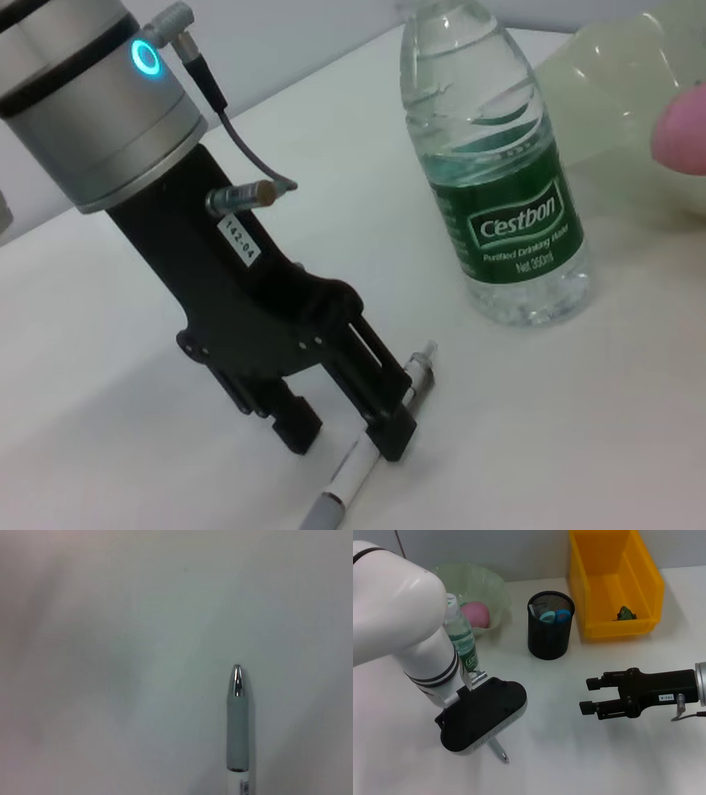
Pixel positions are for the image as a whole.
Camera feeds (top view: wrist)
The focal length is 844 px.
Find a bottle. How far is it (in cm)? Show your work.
Pixel: (488, 139)
Endpoints: (416, 153), (547, 112)
Size in pixels = √((547 - 416)² + (153 - 112)²) = 137 px
Actual size ≈ 5.7 cm
Distance from the camera = focal length · actual size / size in pixels = 844 · 5.7 / 137 = 35.1 cm
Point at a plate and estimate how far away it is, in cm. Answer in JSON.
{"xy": [658, 82], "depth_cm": 51.7}
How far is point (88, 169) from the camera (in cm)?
28.1
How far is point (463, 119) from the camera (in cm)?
34.7
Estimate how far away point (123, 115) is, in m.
0.277
